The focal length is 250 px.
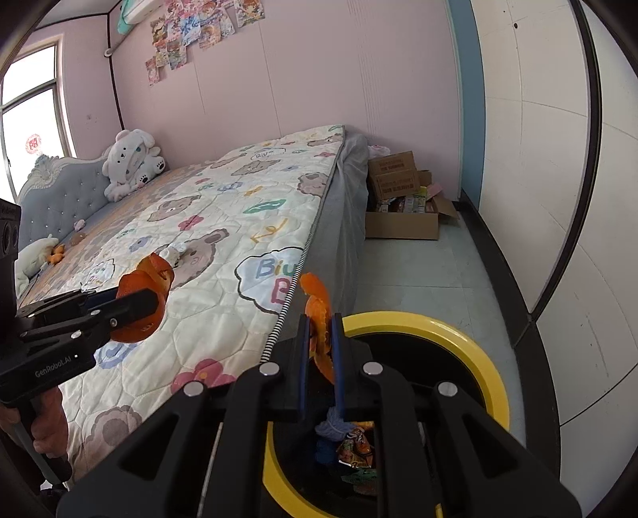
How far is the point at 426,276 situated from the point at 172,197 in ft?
4.08

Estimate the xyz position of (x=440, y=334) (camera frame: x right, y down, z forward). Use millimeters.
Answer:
(147, 93, 263)

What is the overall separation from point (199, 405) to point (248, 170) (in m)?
1.08

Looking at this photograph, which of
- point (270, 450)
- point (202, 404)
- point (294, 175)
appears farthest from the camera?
point (294, 175)

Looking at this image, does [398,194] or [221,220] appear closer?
[221,220]

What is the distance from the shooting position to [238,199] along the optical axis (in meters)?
0.68

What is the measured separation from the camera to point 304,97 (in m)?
1.35

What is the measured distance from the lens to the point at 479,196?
1.10m

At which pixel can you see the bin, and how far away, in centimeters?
(456, 335), 25.4 centimeters

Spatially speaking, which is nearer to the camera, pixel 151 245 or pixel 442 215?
pixel 151 245

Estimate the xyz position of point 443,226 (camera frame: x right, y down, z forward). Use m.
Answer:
(0.785, -0.207, 1.415)

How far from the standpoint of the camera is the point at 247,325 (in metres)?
0.29

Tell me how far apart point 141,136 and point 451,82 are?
2437 mm

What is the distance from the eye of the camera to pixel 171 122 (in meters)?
1.61

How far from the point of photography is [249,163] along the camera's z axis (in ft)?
3.73

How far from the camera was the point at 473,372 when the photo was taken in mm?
223

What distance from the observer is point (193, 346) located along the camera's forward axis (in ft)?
0.87

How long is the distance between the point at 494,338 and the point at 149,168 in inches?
106.39

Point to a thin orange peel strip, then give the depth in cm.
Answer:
(317, 306), 12.1 cm
